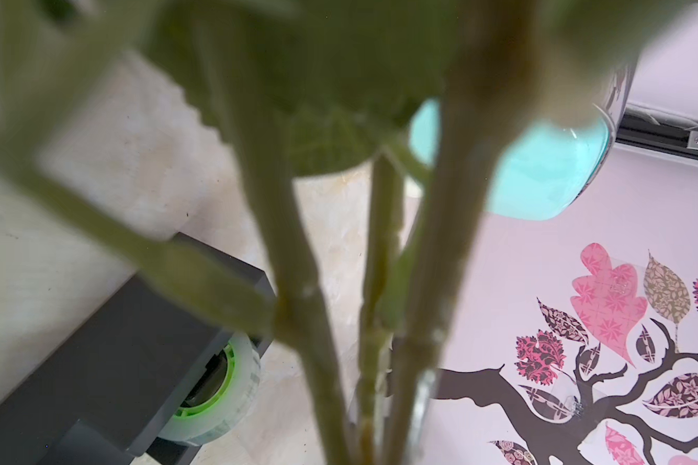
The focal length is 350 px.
(1) Hey, how wide's the tape roll (inches)?
Solution: approx. 0.9 inches
(2) How far does the tape roll lie from the point of view of this shot (inches)?
Solution: approx. 5.6 inches
